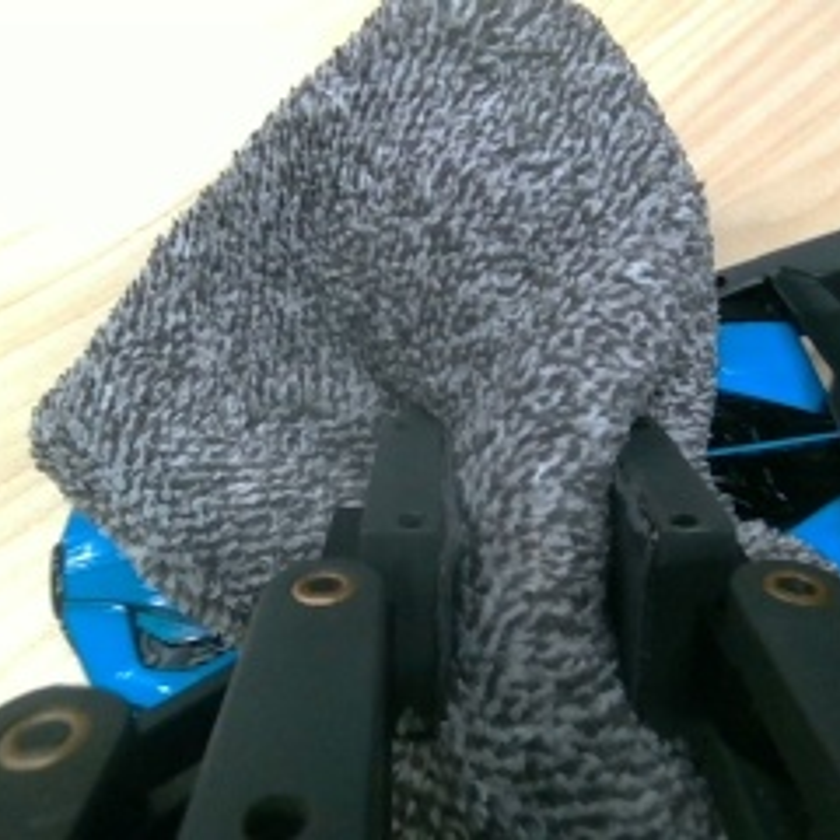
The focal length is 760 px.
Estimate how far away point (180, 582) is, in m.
0.096
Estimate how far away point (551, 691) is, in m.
0.074
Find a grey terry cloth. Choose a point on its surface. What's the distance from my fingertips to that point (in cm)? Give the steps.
Where the fingertips would meet: at (506, 470), depth: about 11.4 cm
Grey terry cloth: at (435, 264), depth: about 9.5 cm
Ahead = object depth - fingertip depth = 9.5 - 11.4 = -1.9 cm
Right of the fingertips: about -1.0 cm
Down from the fingertips: about -2.7 cm
Total distance = sqrt(ahead^2 + right^2 + down^2) = sqrt((-1.9)^2 + (-1.0)^2 + (-2.7)^2) = 3.4 cm
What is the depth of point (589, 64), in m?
0.095
